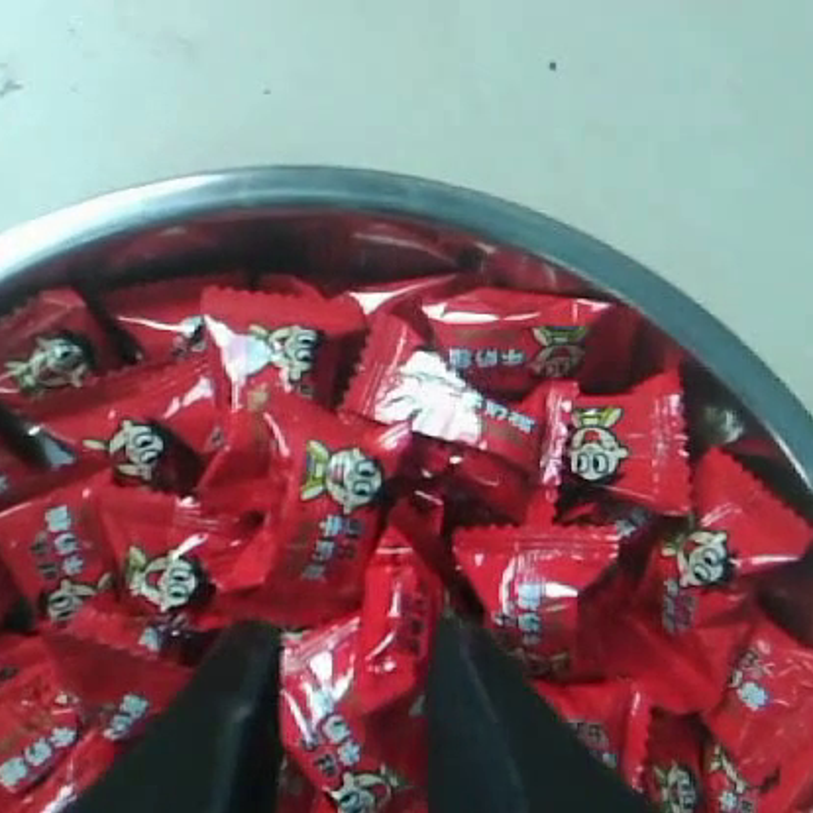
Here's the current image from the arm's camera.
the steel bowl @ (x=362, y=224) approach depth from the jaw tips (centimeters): 9
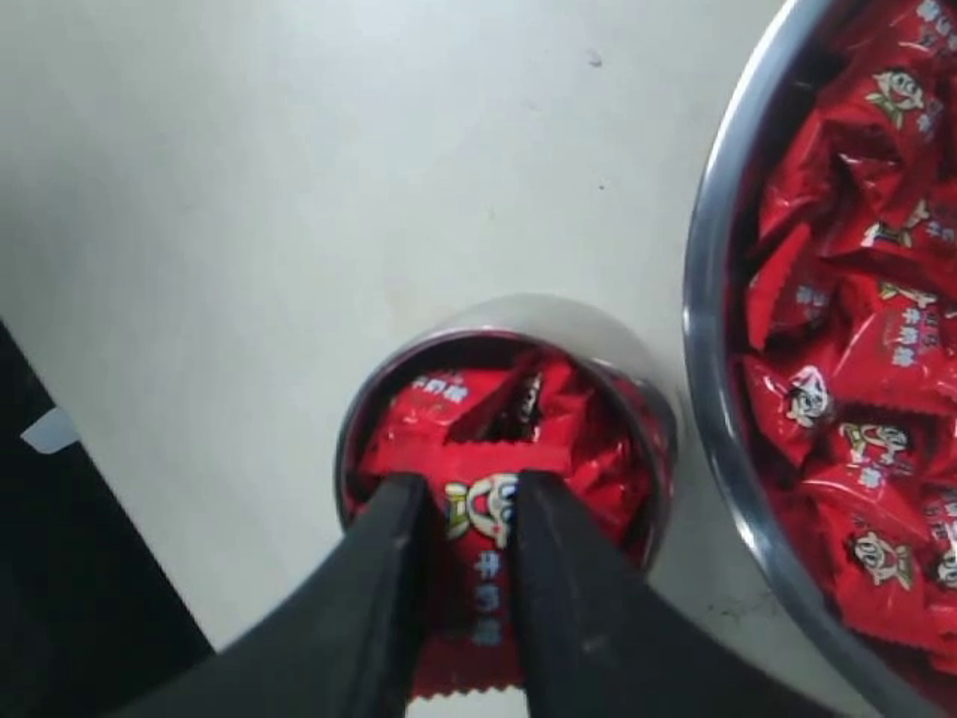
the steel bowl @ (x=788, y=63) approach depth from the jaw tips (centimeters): 7
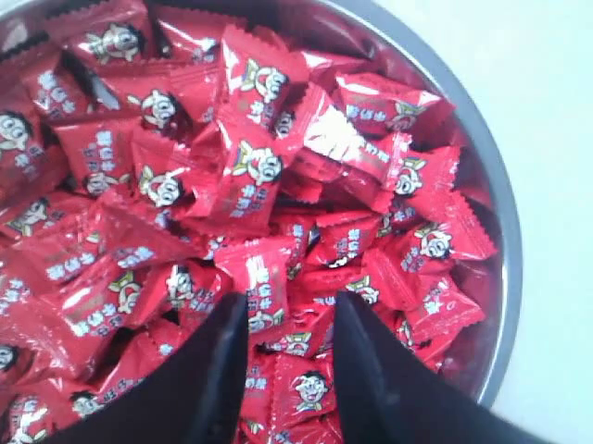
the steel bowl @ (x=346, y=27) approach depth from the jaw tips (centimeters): 6
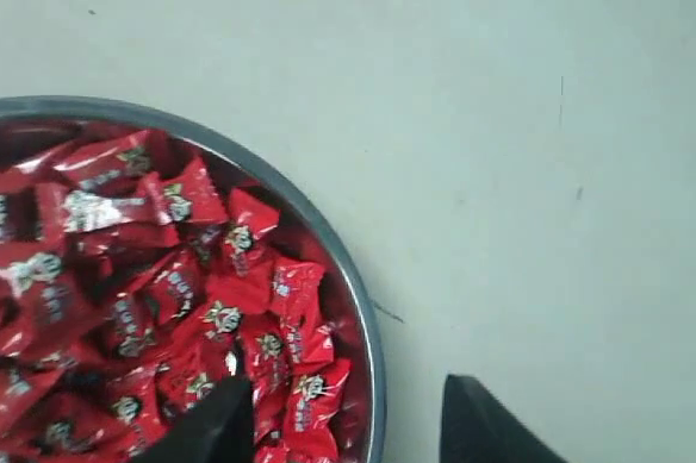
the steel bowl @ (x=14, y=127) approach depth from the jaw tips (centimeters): 11
